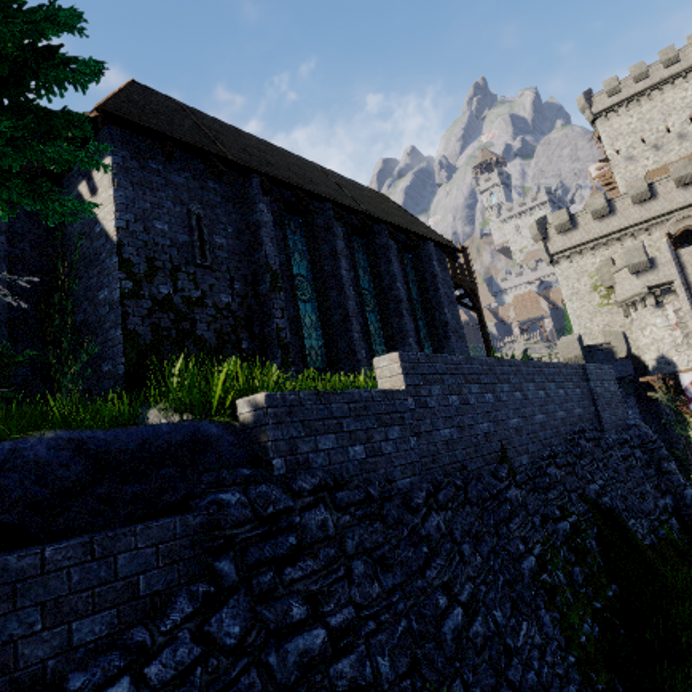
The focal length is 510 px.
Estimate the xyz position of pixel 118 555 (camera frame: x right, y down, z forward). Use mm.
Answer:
(-1883, 1710, 4148)

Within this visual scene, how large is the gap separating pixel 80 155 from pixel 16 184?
832mm

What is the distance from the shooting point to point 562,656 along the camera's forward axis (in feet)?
28.0

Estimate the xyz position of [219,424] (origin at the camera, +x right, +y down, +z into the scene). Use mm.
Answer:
(-1465, 880, 5750)

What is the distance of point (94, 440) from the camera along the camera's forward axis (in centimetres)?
460

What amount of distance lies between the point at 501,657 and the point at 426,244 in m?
15.3

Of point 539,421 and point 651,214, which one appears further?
point 651,214

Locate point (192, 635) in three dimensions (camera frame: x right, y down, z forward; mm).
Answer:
(-1291, 2373, 4254)

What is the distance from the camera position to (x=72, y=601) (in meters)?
3.80

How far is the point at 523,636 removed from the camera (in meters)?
8.06

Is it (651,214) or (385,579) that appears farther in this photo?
(651,214)

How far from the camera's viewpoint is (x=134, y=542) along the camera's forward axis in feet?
14.0

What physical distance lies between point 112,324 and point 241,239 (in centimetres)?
421

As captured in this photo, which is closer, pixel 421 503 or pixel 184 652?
pixel 184 652

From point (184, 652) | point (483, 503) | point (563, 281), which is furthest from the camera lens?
point (563, 281)

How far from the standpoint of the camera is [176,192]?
1142 cm

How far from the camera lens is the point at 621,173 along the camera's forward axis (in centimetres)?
5389

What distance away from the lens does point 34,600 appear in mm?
3611

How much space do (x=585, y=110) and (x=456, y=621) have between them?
202 ft

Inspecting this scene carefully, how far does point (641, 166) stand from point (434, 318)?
151ft

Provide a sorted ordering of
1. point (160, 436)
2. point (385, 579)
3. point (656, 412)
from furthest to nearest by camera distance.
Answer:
point (656, 412)
point (385, 579)
point (160, 436)

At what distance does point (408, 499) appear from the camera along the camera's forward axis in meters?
7.45

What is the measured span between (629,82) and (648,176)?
33.7ft
